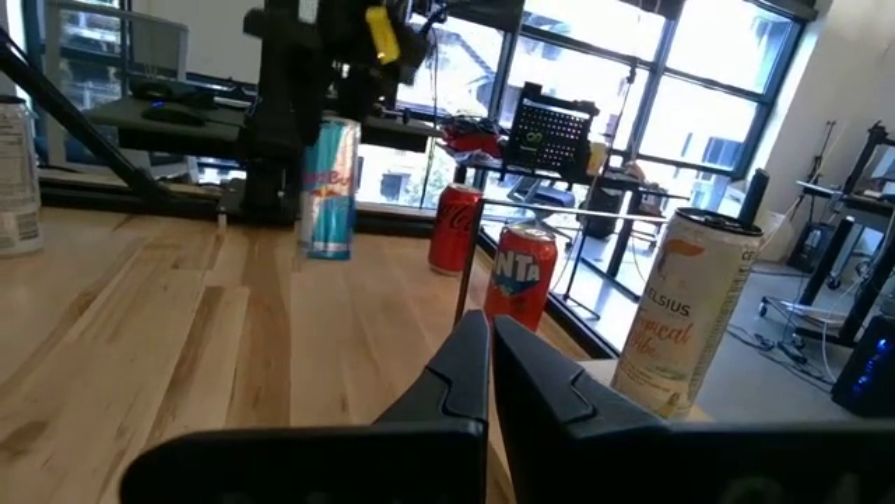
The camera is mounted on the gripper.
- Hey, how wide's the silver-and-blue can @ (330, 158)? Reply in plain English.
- The real width of the silver-and-blue can @ (330, 158) is roughly 1.9 in.
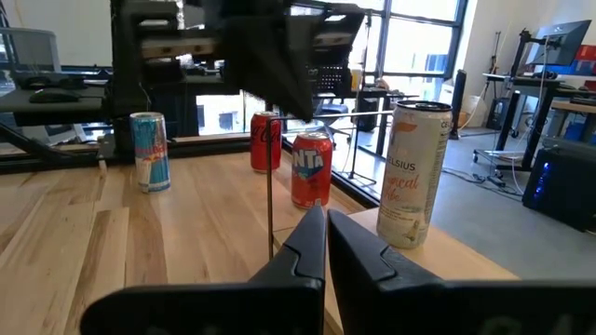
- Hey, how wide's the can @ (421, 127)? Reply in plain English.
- The real width of the can @ (421, 127) is roughly 2.1 in.
